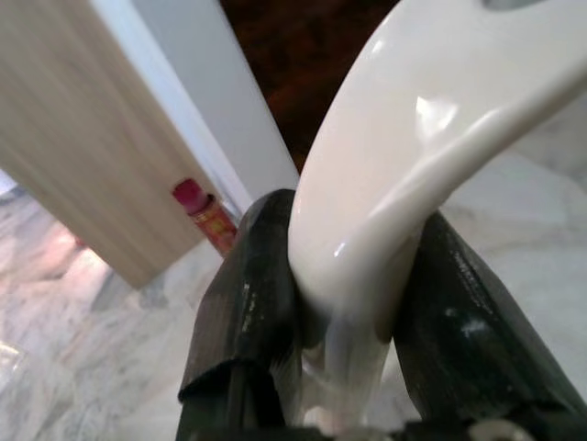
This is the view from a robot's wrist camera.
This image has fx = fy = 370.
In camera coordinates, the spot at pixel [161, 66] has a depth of 785 mm.
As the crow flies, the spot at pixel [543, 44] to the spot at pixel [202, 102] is 792 mm.
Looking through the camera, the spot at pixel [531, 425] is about 67 mm away.
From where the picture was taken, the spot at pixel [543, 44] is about 71 mm away.
